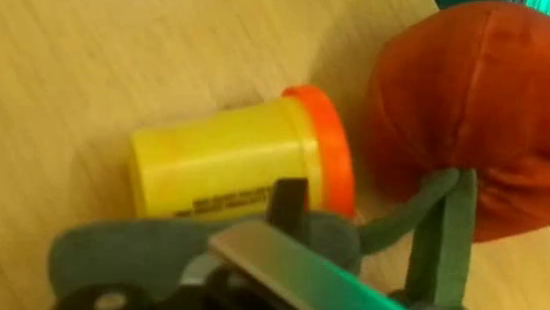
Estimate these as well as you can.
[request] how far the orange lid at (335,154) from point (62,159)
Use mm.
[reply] 79
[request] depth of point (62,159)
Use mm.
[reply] 221
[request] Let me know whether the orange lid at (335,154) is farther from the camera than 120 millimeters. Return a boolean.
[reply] true
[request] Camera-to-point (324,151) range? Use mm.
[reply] 204
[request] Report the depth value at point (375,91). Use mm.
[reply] 221
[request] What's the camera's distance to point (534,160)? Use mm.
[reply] 208
